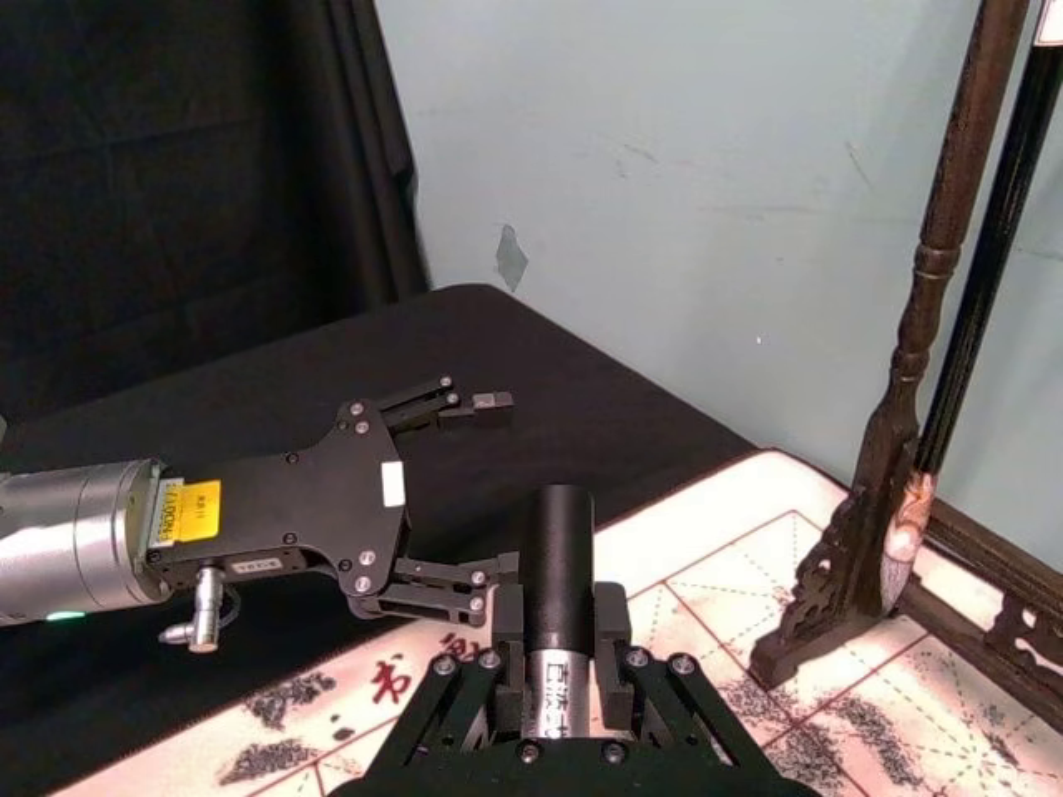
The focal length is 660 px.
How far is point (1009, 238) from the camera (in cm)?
18.2
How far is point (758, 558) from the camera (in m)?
0.37
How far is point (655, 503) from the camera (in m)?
0.42
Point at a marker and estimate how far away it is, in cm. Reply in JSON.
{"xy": [563, 550], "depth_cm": 16.3}
